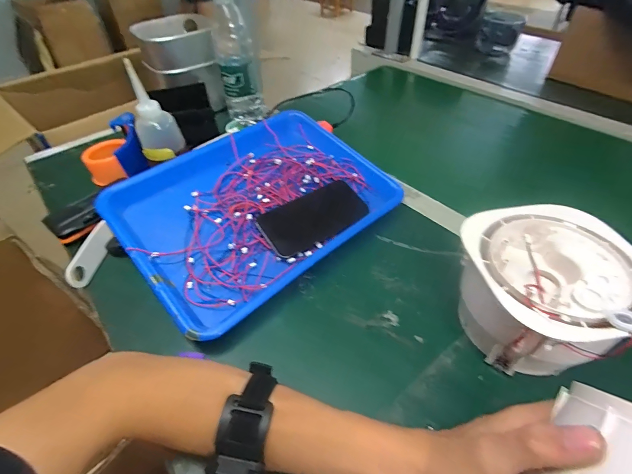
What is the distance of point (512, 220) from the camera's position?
325 mm

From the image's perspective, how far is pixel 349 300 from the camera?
1.233 ft

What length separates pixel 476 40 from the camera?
0.906 metres

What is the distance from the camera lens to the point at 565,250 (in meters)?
0.303

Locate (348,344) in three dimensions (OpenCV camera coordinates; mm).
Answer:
(33, 111, 344)

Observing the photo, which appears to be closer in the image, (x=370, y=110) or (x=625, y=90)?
(x=625, y=90)

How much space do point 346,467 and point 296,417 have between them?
1.86 inches

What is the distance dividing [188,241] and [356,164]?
26.0 centimetres

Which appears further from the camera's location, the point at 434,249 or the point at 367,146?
the point at 367,146

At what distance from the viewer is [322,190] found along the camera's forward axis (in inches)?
18.61

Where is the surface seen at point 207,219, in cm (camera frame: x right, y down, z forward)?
(-13.8, -2.2, 42.9)

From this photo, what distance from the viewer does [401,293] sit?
0.380 m

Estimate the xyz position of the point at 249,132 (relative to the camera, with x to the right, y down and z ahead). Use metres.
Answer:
(-0.102, -0.160, 0.511)

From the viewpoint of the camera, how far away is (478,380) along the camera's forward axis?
1.020ft

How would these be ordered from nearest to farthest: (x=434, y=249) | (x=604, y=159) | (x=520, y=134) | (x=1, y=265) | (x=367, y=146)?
1. (x=434, y=249)
2. (x=1, y=265)
3. (x=604, y=159)
4. (x=520, y=134)
5. (x=367, y=146)

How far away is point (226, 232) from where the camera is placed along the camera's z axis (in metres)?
0.419

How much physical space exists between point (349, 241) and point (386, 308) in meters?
0.102

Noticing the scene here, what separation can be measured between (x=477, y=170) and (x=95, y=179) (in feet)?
3.606

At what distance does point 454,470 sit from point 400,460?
4.0 centimetres

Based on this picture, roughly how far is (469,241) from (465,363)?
118mm

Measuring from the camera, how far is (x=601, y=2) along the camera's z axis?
2.076 ft

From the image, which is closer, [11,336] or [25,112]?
[11,336]

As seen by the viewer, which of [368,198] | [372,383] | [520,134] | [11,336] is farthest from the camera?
[520,134]
